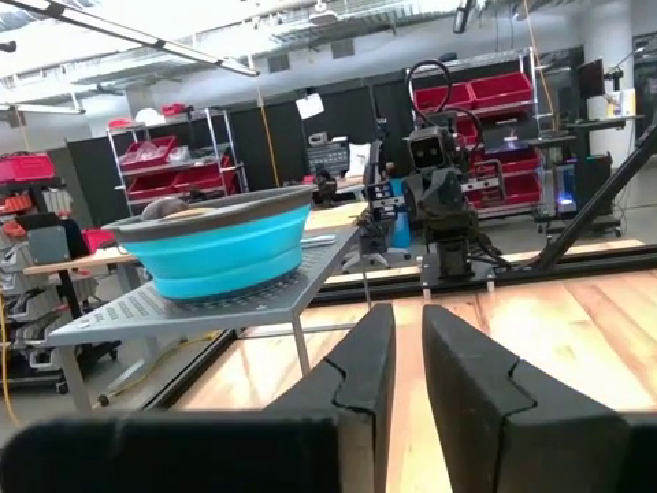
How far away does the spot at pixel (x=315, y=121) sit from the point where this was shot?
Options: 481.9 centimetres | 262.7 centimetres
481.9 centimetres
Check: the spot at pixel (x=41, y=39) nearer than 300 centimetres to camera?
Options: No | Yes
No
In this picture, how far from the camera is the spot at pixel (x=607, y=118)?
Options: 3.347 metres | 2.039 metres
3.347 metres
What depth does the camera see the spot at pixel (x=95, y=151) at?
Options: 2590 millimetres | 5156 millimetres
5156 millimetres
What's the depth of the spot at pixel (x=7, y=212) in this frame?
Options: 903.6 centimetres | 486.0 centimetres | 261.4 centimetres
261.4 centimetres
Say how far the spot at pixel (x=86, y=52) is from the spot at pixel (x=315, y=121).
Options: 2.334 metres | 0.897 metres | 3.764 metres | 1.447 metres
2.334 metres
